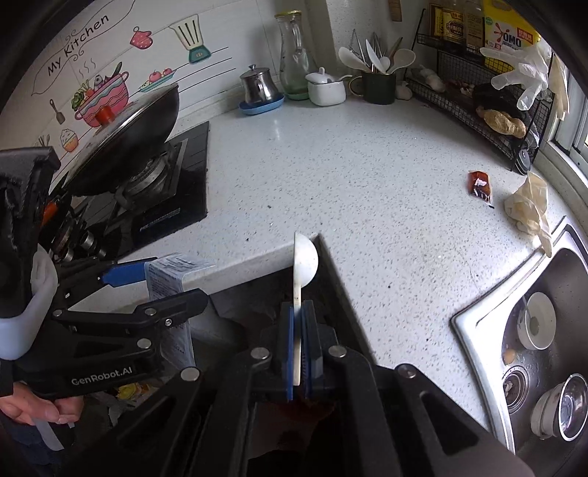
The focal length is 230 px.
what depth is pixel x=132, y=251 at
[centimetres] Approximately 31.6 cm.
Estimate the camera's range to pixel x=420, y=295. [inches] 8.0 in, roughly.
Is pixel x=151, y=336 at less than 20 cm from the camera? Yep
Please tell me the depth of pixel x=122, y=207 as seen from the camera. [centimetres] Approximately 38.0 cm.
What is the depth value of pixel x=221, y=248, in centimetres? That's 28.2 cm.
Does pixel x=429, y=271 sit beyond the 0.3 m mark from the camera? Nope
